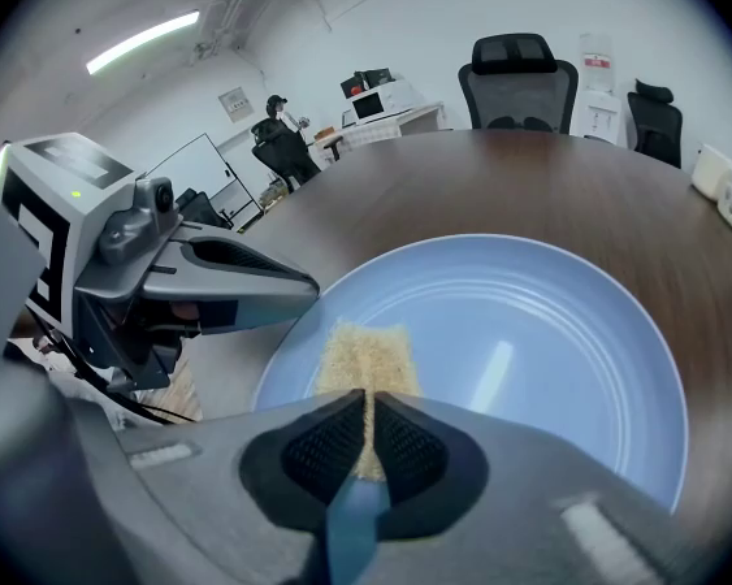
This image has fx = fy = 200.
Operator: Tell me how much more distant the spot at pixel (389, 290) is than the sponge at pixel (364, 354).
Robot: Around 2.7 centimetres.
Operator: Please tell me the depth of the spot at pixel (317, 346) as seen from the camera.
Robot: Around 14.4 centimetres.
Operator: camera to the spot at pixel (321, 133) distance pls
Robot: Around 256.7 centimetres.
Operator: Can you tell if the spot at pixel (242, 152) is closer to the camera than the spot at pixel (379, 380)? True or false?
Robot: False.
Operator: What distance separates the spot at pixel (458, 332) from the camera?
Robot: Around 12.7 centimetres.
